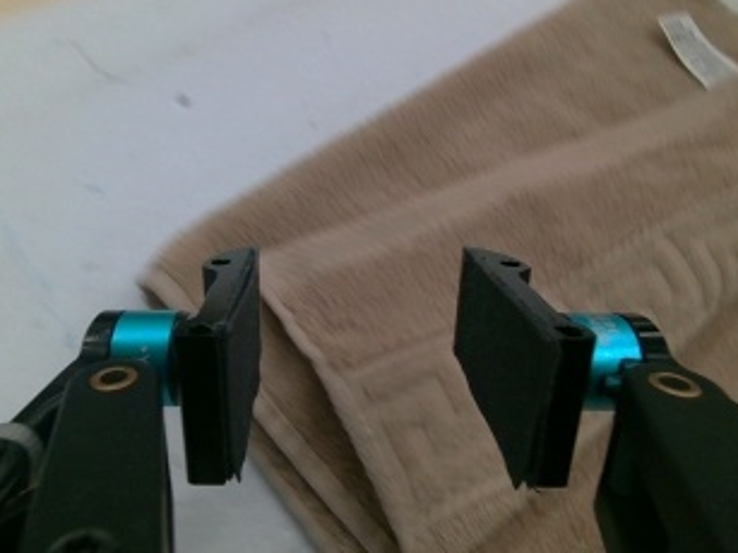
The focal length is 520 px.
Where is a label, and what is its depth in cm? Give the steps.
Position in the image: (707, 63)
Edge pixels: (661, 16), (724, 79)
Size in pixels = √((724 − 661)² + (79 − 16)²) = 89 px
True size ≈ 4.8 cm
Distance = focal length × true size ÷ size in pixels = 520 × 4.8 ÷ 89 = 28.0 cm
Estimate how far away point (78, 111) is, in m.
0.222
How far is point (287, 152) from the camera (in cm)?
22.2
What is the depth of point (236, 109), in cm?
23.2
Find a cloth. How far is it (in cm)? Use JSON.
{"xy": [594, 111], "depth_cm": 24.6}
